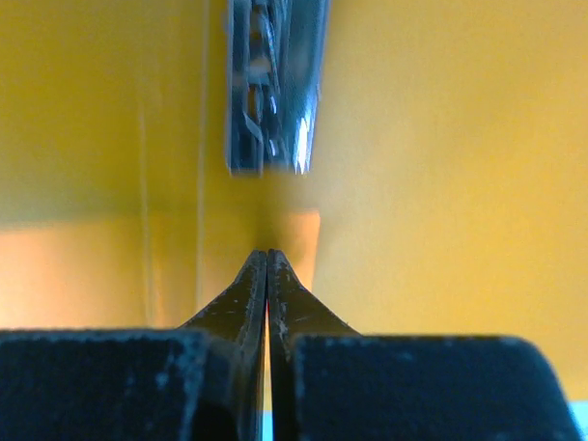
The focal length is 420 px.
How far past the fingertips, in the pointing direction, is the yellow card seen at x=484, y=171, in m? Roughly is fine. About 0.02 m
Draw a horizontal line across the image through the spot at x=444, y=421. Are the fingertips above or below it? Above
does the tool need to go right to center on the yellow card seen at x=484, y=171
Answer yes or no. Yes
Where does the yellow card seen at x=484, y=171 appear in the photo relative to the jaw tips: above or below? Above
